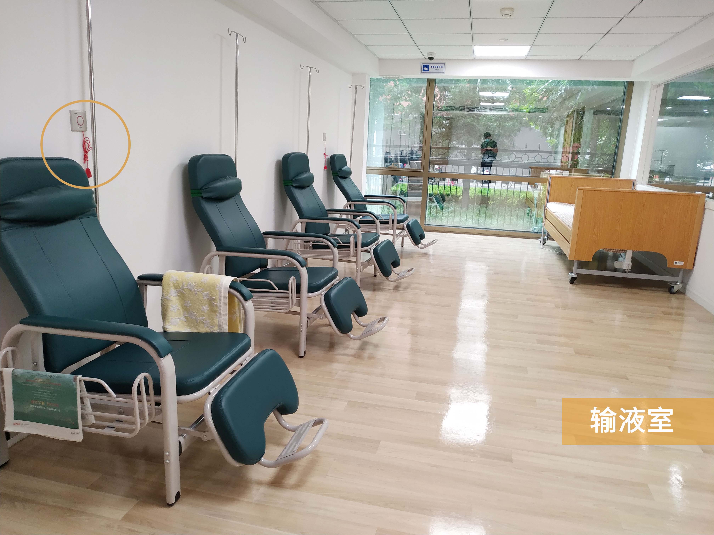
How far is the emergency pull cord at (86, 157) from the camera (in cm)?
215.7
